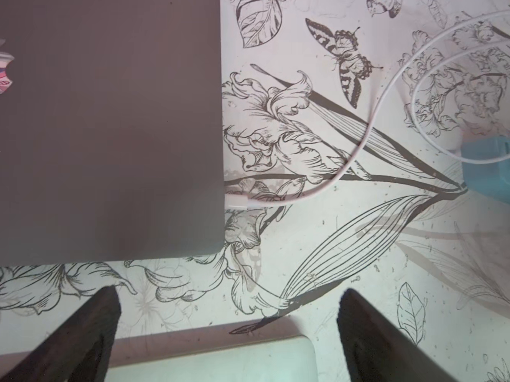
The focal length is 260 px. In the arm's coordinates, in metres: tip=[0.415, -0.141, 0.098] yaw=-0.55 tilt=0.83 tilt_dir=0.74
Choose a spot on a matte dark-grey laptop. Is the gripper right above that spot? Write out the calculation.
Matte dark-grey laptop: at (45, 103)
Where the gripper would land: (193, 278)
Offset right in the image ≈ -0.102 m
Offset up in the image ≈ 0.101 m
Image right, in the arm's axes = (cos(yaw), sin(yaw)) = (cos(-0.55), sin(-0.55)) = (0.853, -0.523)
Image up, in the arm's axes = (-sin(yaw), cos(yaw)) = (0.523, 0.853)
Move = offset right * image right + offset up * image up = -0.102 * (0.853, -0.523) + 0.101 * (0.523, 0.853) = (-0.034, 0.139) m
Target = tip + move = (0.415, -0.141) + (-0.034, 0.139) = (0.381, -0.002) m
Distance to move = sqrt((-0.034)^2 + 0.139^2) = 0.143 m
Lined up (within 0.02 m)? 0.143 >= 0.02, so no
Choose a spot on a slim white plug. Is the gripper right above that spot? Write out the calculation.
Slim white plug: at (234, 206)
Where the gripper would land: (193, 278)
Offset right in the image ≈ 0.028 m
Offset up in the image ≈ 0.046 m
Image right, in the arm's axes = (cos(yaw), sin(yaw)) = (cos(-0.55), sin(-0.55)) = (0.853, -0.523)
Image up, in the arm's axes = (-sin(yaw), cos(yaw)) = (0.523, 0.853)
Move = offset right * image right + offset up * image up = 0.028 * (0.853, -0.523) + 0.046 * (0.523, 0.853) = (0.048, 0.025) m
Target = tip + move = (0.415, -0.141) + (0.048, 0.025) = (0.463, -0.116) m
Distance to move = sqrt(0.048^2 + 0.025^2) = 0.054 m
Lined up (within 0.02 m)? 0.054 >= 0.02, so no
